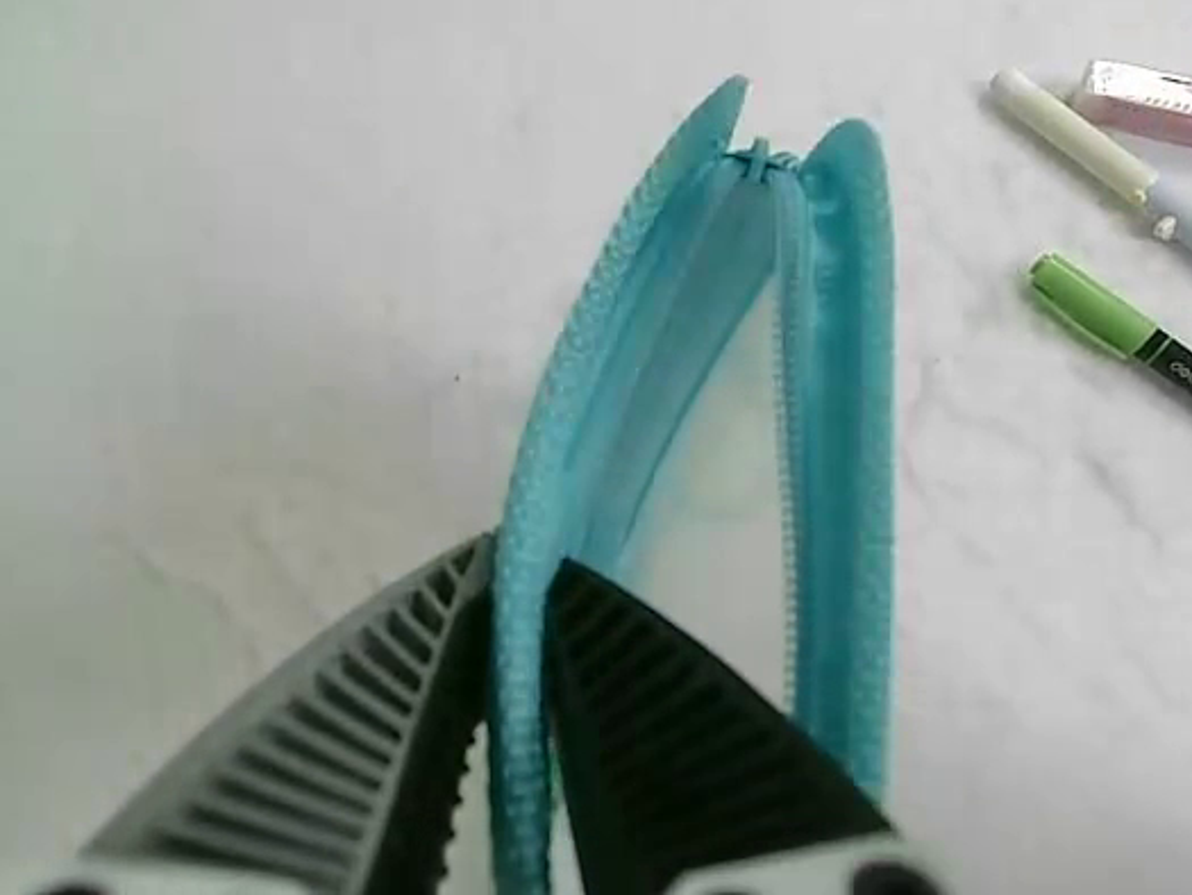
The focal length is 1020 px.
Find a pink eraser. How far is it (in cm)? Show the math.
Pixel: (1172, 105)
Opposite edges: (1164, 142), (1177, 73)
Size in the image = √((1177 − 1164)² + (142 − 73)²) = 70 px
True size ≈ 2.4 cm
Depth = focal length × true size ÷ size in the image = 1020 × 2.4 ÷ 70 = 35.0 cm
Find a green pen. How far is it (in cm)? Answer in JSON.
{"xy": [1109, 323], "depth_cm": 32.6}
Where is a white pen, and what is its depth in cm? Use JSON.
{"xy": [1109, 169], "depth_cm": 35.2}
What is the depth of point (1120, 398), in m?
0.325
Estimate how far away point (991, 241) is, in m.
0.348
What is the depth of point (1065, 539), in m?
0.310
